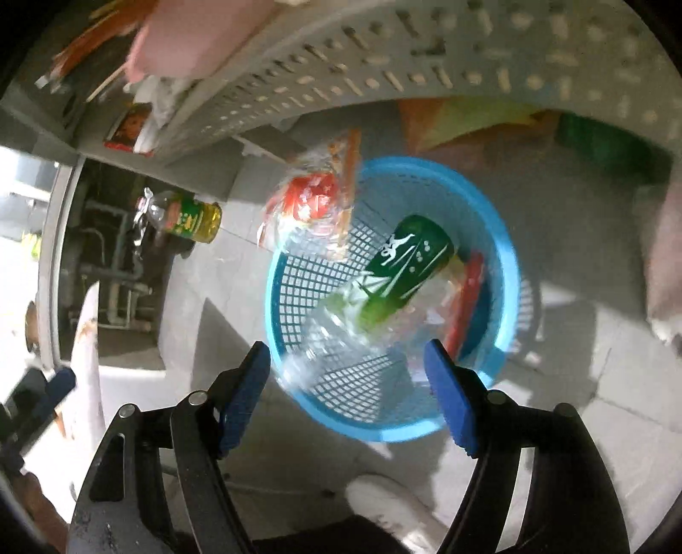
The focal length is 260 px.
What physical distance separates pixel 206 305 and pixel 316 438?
0.695 m

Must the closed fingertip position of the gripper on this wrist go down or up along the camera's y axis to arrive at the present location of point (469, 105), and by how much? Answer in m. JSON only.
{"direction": "up", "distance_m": 0.283}

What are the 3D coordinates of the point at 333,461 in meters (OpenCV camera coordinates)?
(-0.034, 0.403, 0.479)

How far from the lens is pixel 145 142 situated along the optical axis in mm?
499

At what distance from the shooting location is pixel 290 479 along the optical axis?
21.09 inches

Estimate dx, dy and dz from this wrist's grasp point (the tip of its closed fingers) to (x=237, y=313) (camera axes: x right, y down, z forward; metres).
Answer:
(-0.354, 0.074, 0.651)

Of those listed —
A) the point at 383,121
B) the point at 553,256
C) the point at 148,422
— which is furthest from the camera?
the point at 383,121

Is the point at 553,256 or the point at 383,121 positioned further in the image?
the point at 383,121

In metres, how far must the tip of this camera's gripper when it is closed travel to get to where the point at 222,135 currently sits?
0.357

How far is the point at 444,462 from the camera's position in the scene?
35.4 centimetres

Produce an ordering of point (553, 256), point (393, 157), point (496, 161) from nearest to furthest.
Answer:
point (393, 157)
point (553, 256)
point (496, 161)

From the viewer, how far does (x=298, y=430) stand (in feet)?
1.815

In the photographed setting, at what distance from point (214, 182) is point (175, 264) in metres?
0.663

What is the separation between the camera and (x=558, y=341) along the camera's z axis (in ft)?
0.959

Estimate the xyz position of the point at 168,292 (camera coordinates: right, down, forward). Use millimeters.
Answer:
(-1064, 76, 1284)

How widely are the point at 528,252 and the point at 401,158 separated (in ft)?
0.846

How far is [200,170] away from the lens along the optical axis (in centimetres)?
82.6

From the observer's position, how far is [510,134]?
0.360 meters

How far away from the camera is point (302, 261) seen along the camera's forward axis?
35.0 centimetres

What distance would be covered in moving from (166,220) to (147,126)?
0.404 metres

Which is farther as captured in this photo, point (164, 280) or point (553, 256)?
point (164, 280)

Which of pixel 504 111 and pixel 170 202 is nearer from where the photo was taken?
pixel 504 111

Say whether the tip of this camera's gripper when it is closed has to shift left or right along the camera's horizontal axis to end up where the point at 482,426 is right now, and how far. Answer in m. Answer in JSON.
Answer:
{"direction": "right", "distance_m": 0.039}

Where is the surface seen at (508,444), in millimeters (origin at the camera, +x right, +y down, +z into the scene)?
(43, 45, 50)

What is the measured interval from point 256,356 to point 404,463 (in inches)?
17.78

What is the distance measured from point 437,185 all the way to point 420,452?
43.2 cm

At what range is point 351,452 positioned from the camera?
461mm
